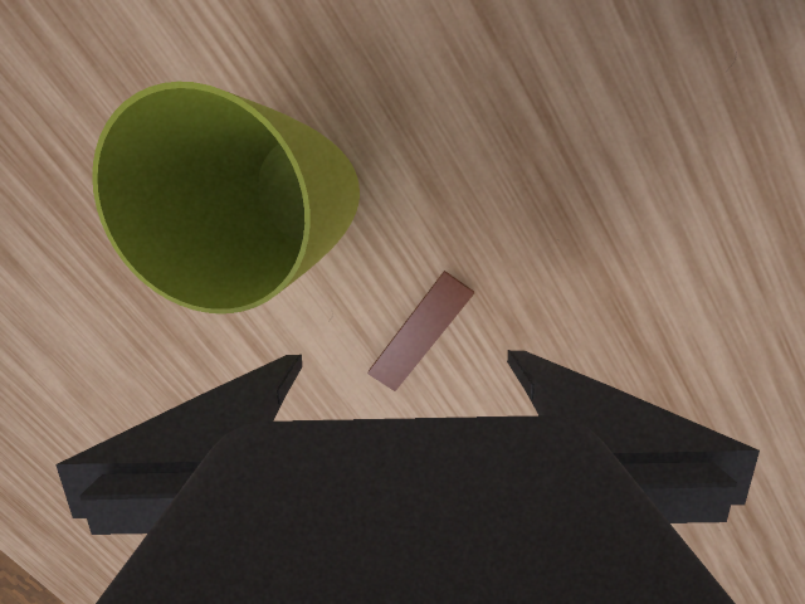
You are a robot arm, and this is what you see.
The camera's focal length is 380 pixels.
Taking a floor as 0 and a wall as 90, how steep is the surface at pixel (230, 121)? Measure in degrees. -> 88 deg
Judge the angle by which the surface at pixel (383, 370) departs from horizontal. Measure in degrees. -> 0 deg
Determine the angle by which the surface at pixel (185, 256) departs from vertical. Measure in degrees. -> 0 deg
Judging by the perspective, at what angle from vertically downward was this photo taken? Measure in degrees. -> 20 deg
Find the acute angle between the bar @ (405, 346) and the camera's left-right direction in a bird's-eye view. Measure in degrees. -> 56 deg
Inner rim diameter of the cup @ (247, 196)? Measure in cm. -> 5 centimetres
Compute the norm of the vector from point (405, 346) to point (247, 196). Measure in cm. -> 9 centimetres
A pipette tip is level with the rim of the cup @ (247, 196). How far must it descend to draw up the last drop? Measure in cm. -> 7 centimetres
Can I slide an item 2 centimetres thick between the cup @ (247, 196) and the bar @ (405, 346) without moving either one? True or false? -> True
